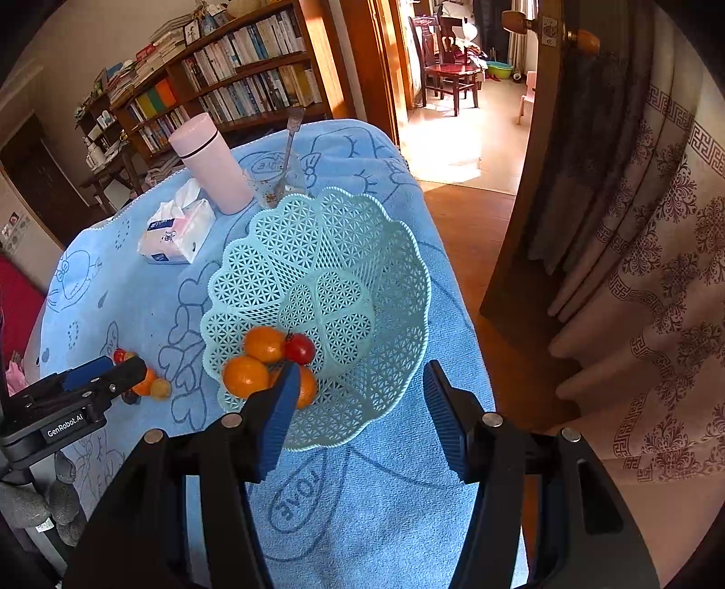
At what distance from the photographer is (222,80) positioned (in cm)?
87.7

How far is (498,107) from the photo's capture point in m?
1.951

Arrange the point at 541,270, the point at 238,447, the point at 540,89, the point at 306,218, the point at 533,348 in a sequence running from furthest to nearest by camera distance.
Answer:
the point at 541,270 > the point at 533,348 > the point at 540,89 > the point at 306,218 > the point at 238,447

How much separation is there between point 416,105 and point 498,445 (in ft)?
9.075

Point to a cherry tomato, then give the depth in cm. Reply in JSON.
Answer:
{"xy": [301, 349], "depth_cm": 22.7}

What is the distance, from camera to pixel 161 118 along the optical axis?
113.6cm

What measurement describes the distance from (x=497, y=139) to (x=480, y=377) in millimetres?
2104

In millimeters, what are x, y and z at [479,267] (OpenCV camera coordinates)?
(494, -120, 1067)

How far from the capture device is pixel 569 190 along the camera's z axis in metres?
0.653

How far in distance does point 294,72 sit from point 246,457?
48.20 inches

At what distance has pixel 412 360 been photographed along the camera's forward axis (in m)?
0.171

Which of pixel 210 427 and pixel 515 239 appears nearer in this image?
pixel 210 427

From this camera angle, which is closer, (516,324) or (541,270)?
(516,324)

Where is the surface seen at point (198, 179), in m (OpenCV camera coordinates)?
(-0.224, -0.165, 0.317)

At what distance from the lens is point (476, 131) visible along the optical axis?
5.653ft

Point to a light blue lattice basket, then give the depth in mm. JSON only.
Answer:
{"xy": [362, 236], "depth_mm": 252}

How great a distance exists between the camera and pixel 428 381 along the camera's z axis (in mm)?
113

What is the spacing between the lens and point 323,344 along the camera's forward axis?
0.245m

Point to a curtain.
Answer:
[656, 317]

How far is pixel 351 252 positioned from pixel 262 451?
21.6 centimetres
